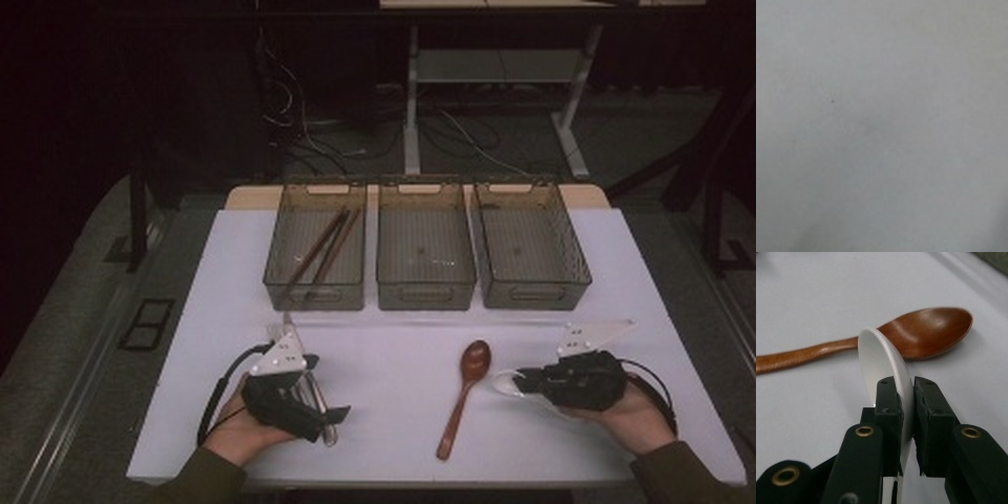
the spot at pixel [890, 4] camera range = 19 cm
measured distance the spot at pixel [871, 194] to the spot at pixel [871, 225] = 1 cm
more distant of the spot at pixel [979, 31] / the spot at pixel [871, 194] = The spot at pixel [979, 31]
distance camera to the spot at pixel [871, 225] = 13 cm
